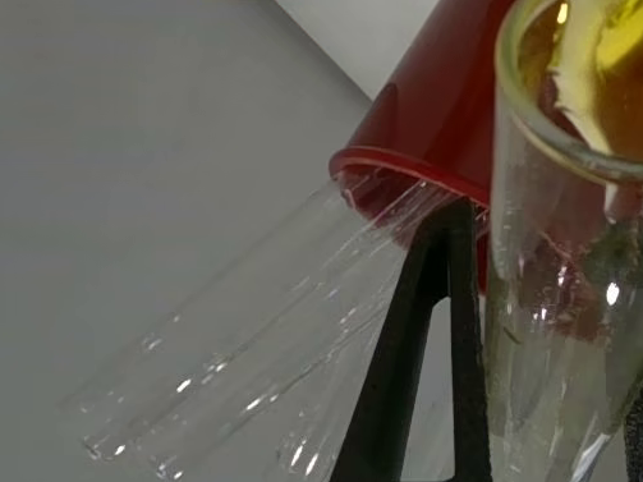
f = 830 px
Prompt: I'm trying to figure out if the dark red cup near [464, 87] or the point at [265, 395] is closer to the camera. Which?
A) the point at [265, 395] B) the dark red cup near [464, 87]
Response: B) the dark red cup near [464, 87]

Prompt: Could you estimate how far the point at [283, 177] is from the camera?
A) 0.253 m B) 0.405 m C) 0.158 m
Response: B) 0.405 m

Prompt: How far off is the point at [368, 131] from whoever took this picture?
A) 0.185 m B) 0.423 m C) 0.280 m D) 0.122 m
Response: A) 0.185 m

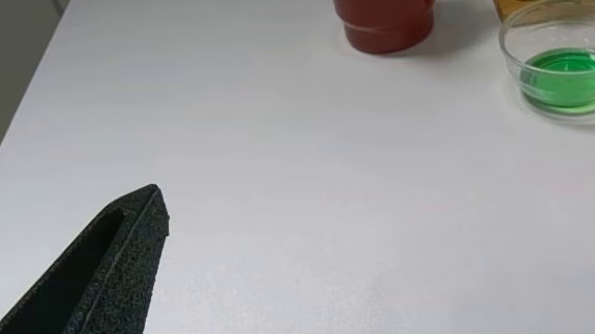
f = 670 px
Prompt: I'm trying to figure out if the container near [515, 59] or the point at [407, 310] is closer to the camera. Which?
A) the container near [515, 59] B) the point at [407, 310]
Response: B) the point at [407, 310]

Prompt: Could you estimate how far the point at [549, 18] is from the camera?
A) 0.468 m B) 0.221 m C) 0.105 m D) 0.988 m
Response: A) 0.468 m

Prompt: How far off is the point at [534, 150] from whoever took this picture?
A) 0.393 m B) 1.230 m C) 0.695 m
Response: A) 0.393 m

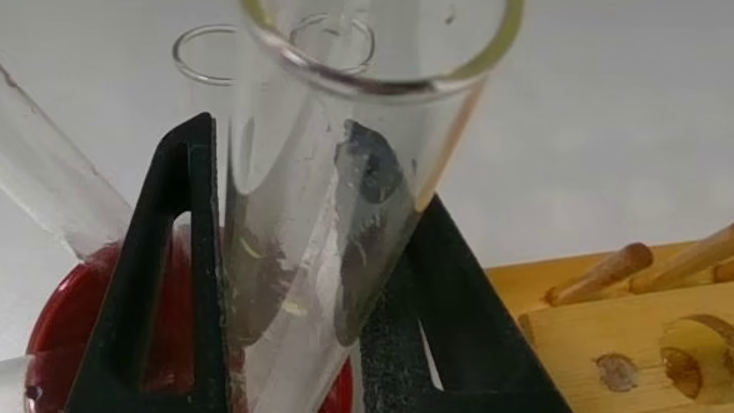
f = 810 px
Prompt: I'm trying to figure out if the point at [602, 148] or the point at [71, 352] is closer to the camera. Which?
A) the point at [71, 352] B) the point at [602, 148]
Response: A) the point at [71, 352]

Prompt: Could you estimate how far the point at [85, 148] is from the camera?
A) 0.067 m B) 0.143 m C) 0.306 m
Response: C) 0.306 m

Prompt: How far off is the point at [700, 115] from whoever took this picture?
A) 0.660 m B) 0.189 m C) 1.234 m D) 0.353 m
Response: D) 0.353 m

